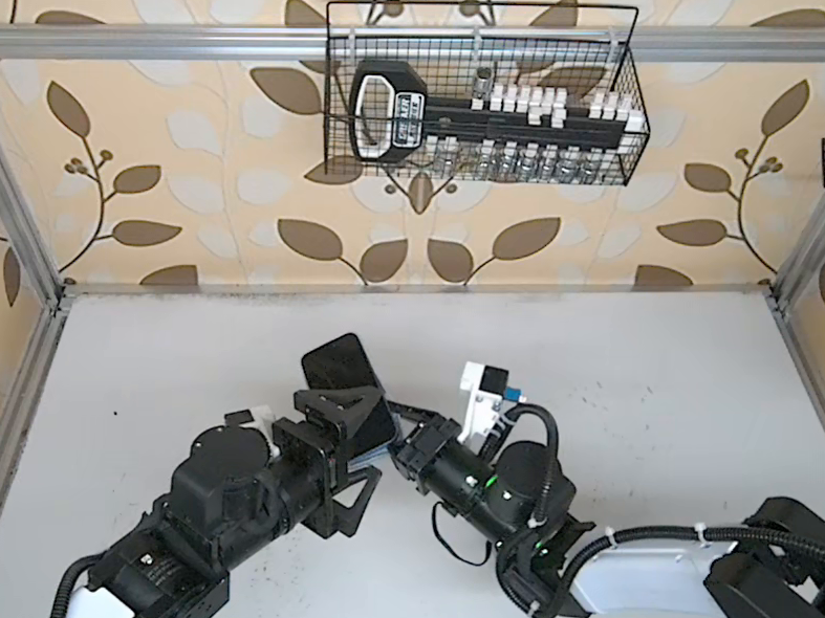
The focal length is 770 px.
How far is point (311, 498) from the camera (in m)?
0.651
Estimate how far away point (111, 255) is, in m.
1.223
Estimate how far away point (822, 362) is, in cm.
118.8
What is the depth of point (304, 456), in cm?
65.4
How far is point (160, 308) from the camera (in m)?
1.223
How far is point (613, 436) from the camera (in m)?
1.066
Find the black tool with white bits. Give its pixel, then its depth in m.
(506, 128), 0.839 m
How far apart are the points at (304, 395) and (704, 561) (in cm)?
33.8
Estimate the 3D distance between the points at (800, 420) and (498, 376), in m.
0.551
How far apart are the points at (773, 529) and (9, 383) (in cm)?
105.1
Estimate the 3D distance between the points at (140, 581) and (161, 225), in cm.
73.2
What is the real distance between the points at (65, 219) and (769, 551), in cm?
103.1
